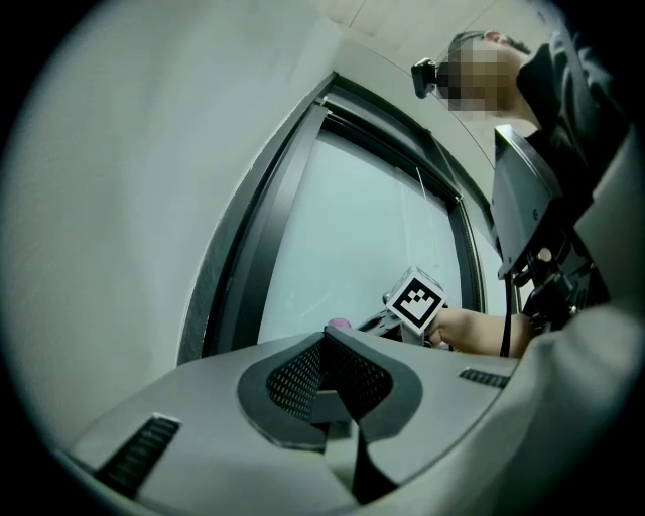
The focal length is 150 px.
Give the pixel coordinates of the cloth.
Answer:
(337, 324)

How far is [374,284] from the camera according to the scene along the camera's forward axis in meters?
0.365

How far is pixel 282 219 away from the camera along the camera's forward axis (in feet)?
0.845

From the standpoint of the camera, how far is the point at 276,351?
0.076 m

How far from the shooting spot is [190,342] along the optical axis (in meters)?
0.146

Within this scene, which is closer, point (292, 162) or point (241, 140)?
point (241, 140)

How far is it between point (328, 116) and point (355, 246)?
1.624ft

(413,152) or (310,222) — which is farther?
(413,152)

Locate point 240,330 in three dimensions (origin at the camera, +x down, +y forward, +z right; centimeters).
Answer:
(10.3, 18.9, -11.9)

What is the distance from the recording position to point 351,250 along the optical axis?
1.216ft

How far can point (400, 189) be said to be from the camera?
0.551 m

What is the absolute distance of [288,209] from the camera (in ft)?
0.874

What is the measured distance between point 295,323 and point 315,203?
0.288 metres

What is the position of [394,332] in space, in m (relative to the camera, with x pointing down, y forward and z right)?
(0.108, 0.196, 0.102)

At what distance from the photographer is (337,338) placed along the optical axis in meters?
0.091

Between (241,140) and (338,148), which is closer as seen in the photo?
(241,140)

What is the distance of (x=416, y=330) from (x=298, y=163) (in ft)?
1.242

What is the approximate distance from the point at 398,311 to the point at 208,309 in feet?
0.840
